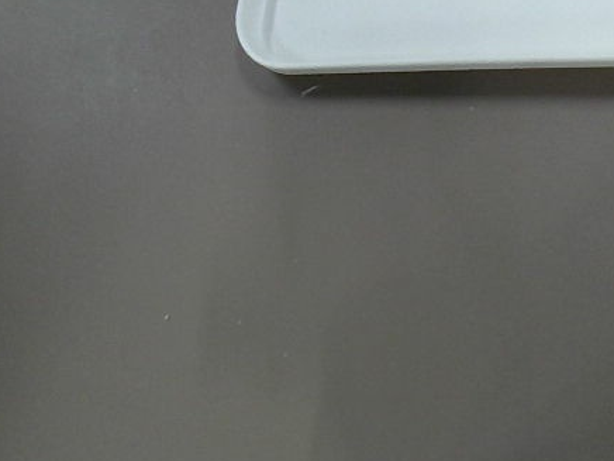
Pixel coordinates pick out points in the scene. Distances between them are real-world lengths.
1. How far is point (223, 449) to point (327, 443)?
5 cm
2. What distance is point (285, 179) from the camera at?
32 cm
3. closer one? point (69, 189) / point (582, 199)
Point (582, 199)
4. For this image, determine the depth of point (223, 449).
30 cm
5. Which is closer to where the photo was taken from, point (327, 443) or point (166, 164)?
Point (327, 443)
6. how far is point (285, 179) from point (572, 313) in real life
15 cm
